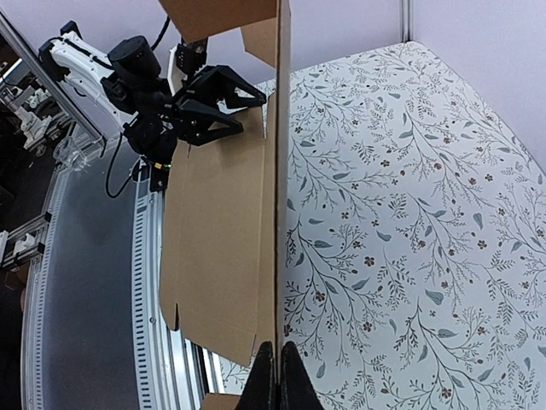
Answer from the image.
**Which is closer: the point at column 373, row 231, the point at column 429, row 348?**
point at column 429, row 348

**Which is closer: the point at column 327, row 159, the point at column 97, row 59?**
point at column 97, row 59

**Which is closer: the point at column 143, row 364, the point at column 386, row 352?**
point at column 386, row 352

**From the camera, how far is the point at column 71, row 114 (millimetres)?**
706

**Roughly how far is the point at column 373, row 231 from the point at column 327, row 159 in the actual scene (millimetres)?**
178

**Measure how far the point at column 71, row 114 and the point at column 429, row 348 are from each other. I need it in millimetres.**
1032

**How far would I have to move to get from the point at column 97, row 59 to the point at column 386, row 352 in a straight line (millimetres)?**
665

